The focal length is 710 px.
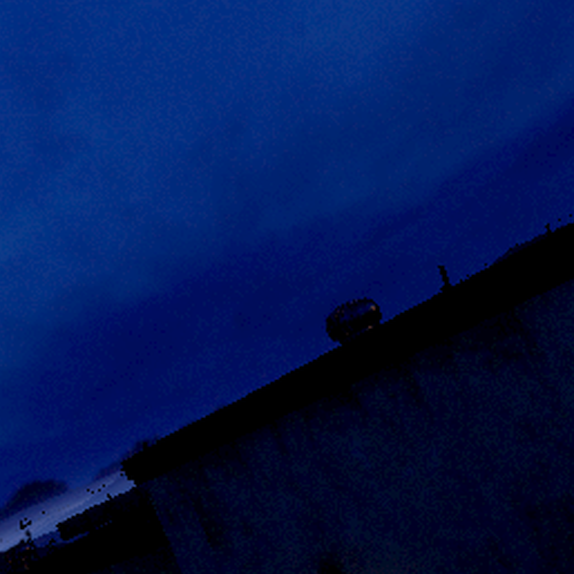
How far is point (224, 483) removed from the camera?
5810 mm

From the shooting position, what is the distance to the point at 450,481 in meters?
4.63

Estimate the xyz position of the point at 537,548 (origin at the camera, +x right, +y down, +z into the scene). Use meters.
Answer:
(1.47, 1.56, 4.36)

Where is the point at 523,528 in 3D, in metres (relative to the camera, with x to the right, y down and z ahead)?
(1.40, 1.45, 4.39)

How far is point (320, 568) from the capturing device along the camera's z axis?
17.5 ft

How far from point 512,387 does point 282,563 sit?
2.43 m

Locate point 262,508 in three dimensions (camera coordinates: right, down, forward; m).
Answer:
(-0.21, 1.74, 5.60)

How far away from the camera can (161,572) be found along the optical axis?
29.3ft

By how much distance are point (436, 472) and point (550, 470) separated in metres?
0.71

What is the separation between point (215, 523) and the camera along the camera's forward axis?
234 inches

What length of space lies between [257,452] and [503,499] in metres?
1.90

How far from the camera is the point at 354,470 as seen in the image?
16.5 ft

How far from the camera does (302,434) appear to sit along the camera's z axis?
17.3 feet

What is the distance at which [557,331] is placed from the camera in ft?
13.5

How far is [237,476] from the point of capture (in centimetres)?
571
